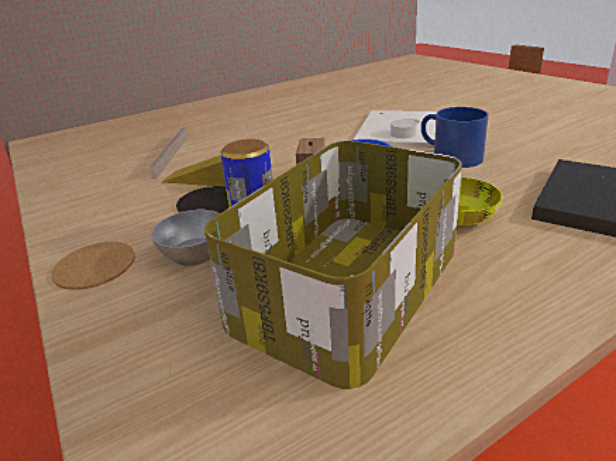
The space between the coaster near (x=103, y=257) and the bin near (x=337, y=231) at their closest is 174 millimetres.
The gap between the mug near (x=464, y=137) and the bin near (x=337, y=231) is 234 millimetres.
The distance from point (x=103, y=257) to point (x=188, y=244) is 114 millimetres.
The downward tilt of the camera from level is 31°.
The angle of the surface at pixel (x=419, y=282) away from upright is 0°.
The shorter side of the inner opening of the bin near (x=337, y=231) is 170 millimetres.
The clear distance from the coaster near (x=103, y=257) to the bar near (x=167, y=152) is 220 millimetres.
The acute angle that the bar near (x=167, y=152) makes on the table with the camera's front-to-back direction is 4°.
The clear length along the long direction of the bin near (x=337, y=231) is 268 millimetres.
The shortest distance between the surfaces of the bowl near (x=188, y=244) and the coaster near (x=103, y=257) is 43 millimetres.
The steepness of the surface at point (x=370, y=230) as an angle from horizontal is 2°.
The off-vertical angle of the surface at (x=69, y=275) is 90°.
